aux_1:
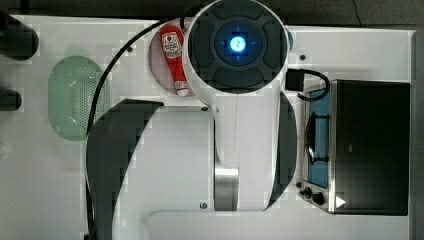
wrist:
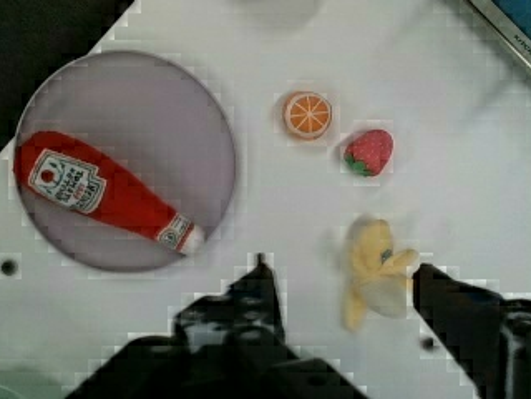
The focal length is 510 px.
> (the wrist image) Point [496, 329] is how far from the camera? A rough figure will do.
13 cm
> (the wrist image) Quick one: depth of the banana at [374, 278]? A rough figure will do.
60 cm
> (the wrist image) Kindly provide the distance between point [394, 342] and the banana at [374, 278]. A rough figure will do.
8 cm
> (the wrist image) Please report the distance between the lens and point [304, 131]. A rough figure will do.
60 cm
